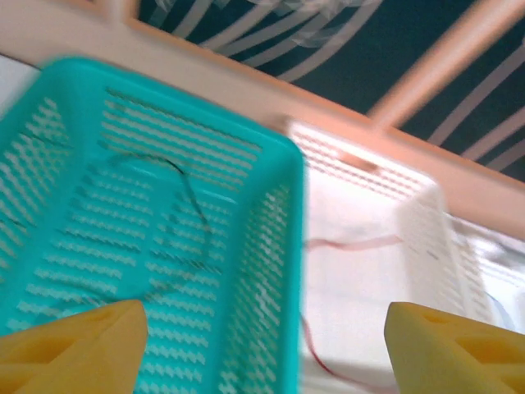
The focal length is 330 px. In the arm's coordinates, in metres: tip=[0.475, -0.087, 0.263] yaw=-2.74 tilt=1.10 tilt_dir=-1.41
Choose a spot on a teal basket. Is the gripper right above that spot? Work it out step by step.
Teal basket: pixel (271, 246)
Where the gripper would land: (143, 380)
Gap right in the image ≈ 0.091 m
Gap up in the image ≈ 0.115 m
Image right, in the arm's axes = (cos(yaw), sin(yaw)) = (cos(-2.74), sin(-2.74)) = (-0.920, -0.391)
Image up, in the arm's axes = (-sin(yaw), cos(yaw)) = (0.391, -0.920)
Move = gap right × image right + gap up × image up = 0.091 × (-0.920, -0.391) + 0.115 × (0.391, -0.920) = (-0.039, -0.141) m
Goal = tip + move = (0.475, -0.087) + (-0.039, -0.141) = (0.436, -0.228) m
Length of the move = √((-0.039)² + (-0.141)²) = 0.146 m
Lined up (within 0.02 m)? 0.146 ≥ 0.02, so no
